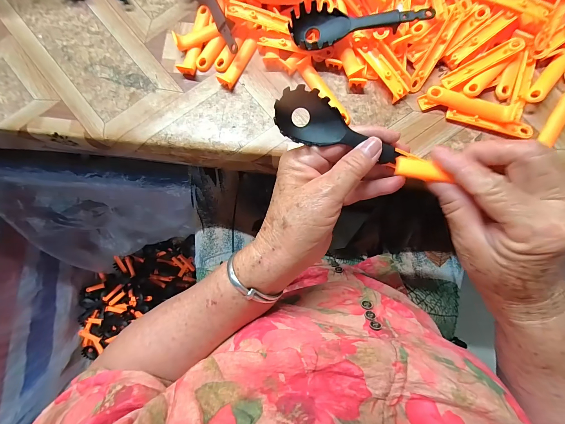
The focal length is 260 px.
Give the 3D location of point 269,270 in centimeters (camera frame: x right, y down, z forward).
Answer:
(-1.0, 4.4, 19.6)

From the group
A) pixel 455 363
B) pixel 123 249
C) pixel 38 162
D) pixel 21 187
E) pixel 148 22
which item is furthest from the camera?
pixel 123 249

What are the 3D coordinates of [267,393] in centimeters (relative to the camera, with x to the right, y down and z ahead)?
(-1.0, 12.5, 17.9)

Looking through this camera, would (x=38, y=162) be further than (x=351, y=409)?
Yes

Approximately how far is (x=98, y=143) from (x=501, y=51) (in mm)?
410

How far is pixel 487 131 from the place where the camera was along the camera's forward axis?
0.814 ft

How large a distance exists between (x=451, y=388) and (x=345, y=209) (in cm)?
55.3

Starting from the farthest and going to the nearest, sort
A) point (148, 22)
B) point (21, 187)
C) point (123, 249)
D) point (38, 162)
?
point (123, 249)
point (21, 187)
point (38, 162)
point (148, 22)

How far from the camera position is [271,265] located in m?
0.195

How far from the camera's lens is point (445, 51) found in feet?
0.805

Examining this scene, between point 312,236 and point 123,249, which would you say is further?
point 123,249

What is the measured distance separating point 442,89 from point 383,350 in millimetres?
235

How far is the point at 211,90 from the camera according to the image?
26.9 cm

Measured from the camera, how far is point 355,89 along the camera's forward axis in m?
0.259

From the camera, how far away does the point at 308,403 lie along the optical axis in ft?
0.576

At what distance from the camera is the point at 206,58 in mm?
265

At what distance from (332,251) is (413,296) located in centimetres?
14.1

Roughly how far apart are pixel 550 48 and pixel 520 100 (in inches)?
2.19

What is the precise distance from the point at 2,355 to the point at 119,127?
0.864 meters

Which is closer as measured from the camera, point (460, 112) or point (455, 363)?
point (455, 363)

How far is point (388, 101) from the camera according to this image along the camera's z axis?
255mm

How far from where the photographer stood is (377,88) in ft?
0.846

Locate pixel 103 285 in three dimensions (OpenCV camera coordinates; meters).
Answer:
(-0.624, 0.257, 0.903)
